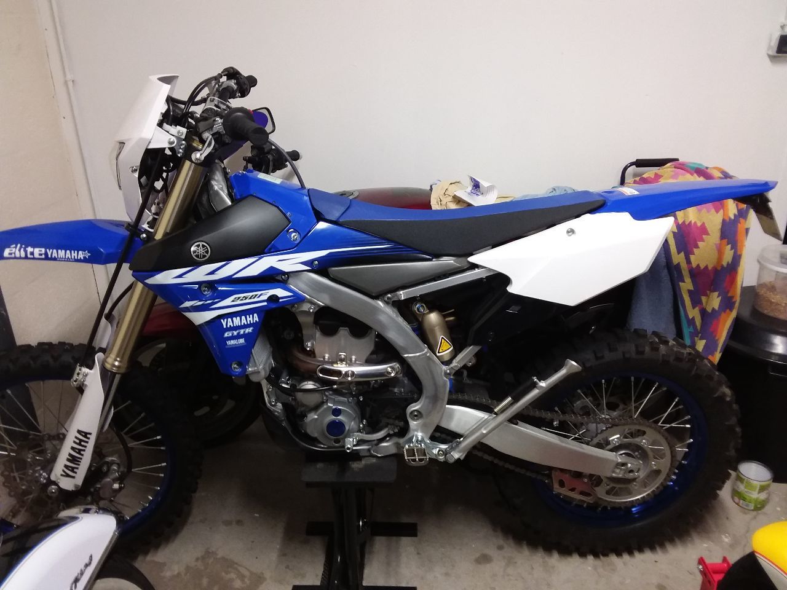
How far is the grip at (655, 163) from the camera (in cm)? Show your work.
Opposite edges: (632, 162), (677, 161)
Actual size ≈ 13.7 cm
Apparent size = √((677 - 632)² + (162 - 161)²) = 45 px
Focal length ≈ 610 px
Depth = focal length × actual size / apparent size = 610 × 13.7 / 45 = 185.7 cm
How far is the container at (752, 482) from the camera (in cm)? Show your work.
Opposite edges: (752, 460), (752, 510)
Actual size ≈ 15.9 cm
Apparent size = 510 - 460 = 50 px
Depth = focal length × actual size / apparent size = 610 × 15.9 / 50 = 194.0 cm
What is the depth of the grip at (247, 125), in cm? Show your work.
Opposite edges: (225, 132), (268, 132)
Actual size ≈ 7.5 cm
Apparent size = 268 - 225 = 43 px
Depth = focal length × actual size / apparent size = 610 × 7.5 / 43 = 106.4 cm
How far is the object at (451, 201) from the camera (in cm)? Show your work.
Opposite edges: (429, 201), (514, 196)
Actual size ≈ 27.7 cm
Apparent size = √((514 - 429)² + (201 - 196)²) = 85 px
Depth = focal length × actual size / apparent size = 610 × 27.7 / 85 = 198.8 cm
